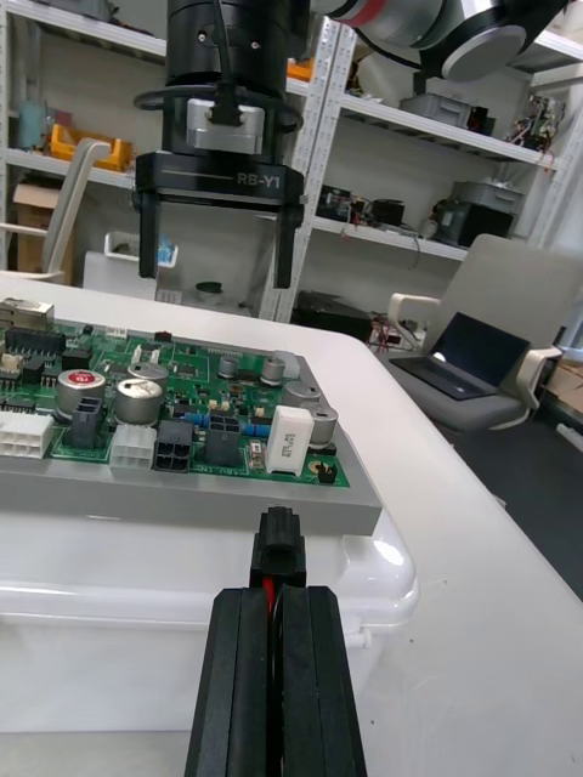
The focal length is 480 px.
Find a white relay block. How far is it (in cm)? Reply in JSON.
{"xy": [290, 435], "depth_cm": 17.7}
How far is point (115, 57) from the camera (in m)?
2.433
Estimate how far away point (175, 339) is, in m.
0.306
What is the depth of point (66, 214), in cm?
105.1
